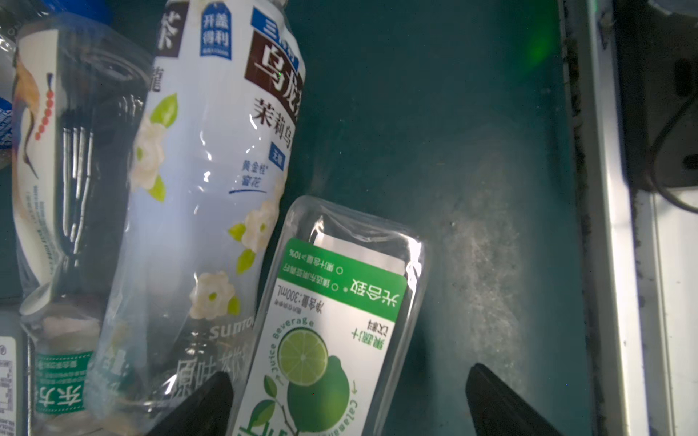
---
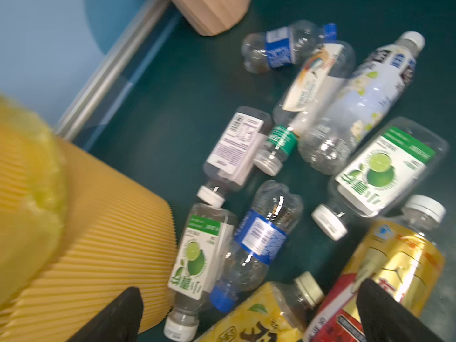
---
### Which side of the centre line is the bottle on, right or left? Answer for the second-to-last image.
Left

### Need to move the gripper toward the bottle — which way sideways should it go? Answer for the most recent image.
Right

